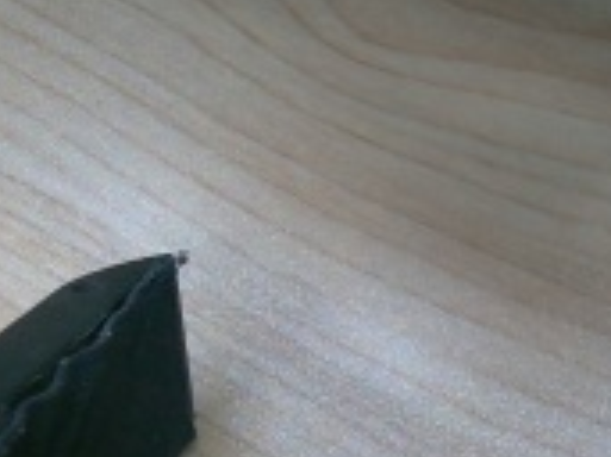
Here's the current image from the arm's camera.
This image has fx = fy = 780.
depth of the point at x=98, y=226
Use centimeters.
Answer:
The depth is 11.9 cm.
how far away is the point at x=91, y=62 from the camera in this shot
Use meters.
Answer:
Estimated at 0.134 m.
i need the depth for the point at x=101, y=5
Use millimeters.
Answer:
Looks like 140 mm.
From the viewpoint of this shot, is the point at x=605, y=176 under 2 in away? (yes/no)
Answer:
no
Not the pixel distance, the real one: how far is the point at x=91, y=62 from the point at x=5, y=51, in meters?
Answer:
~0.015 m
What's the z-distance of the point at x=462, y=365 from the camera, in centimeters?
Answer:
Close to 9.8 cm.
